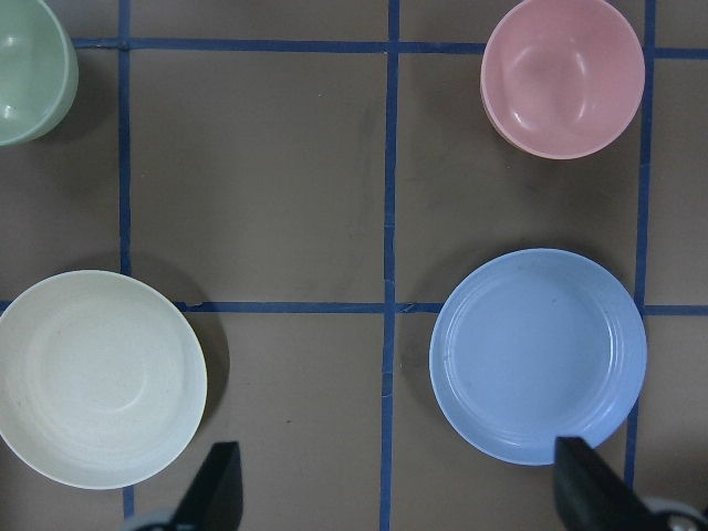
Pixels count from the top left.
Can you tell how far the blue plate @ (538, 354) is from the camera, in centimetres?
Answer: 48.4
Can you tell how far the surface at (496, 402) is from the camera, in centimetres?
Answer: 48.5
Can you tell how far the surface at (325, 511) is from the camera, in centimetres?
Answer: 49.3
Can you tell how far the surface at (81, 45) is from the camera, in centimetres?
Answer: 45.9
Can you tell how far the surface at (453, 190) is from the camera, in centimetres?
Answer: 47.6
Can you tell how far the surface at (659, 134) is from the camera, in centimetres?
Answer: 47.6
